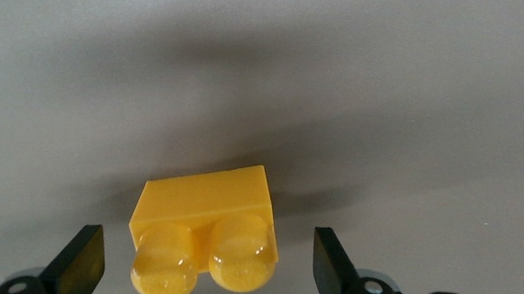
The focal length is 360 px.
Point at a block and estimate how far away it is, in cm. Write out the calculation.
Pixel: (196, 224)
Opposite edges: (134, 243), (273, 226)
Size in the image = sqrt((273 - 134)^2 + (243 - 226)^2) = 140 px
Actual size: about 6.1 cm
Distance from the camera = focal length * actual size / size in the image = 360 * 6.1 / 140 = 15.7 cm
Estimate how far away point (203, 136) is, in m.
0.181
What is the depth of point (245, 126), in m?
0.180
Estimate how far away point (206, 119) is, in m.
0.178
